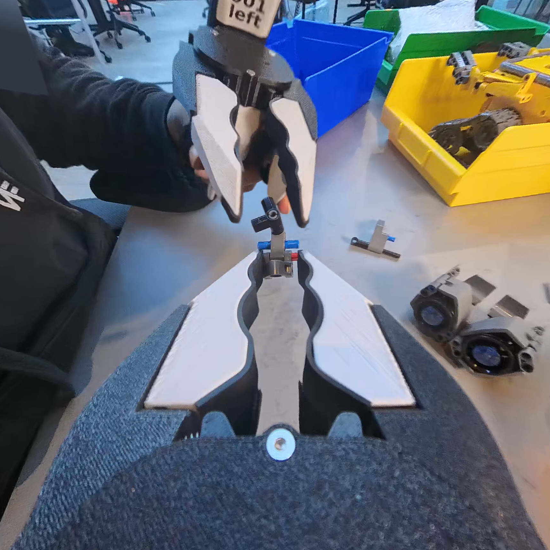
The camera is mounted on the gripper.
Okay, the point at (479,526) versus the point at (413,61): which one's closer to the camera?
point at (479,526)

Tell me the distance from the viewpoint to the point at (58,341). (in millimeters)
201

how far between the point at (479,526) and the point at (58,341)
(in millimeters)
255

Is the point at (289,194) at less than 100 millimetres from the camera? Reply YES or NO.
NO

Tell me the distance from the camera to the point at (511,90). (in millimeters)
281

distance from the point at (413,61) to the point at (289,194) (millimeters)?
369

